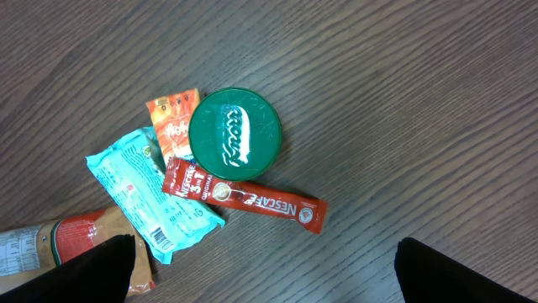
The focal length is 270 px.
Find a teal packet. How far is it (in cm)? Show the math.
Pixel: (172, 220)
Edge pixels: (117, 141), (193, 244)
Span in the image = √((193 − 117)² + (244 − 141)²) = 128 px
True span ≈ 12.3 cm
Depth = focal length × true span ÷ span in the image = 270 × 12.3 ÷ 128 = 25.9 cm
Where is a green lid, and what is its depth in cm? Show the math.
Pixel: (234, 127)
Edge pixels: (189, 134), (281, 134)
Span in the image = 281 − 189 = 92 px
True span ≈ 6.5 cm
Depth = focal length × true span ÷ span in the image = 270 × 6.5 ÷ 92 = 19.1 cm
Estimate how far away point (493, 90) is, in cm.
25.9
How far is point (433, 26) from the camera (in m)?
0.26
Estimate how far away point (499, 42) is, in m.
0.26
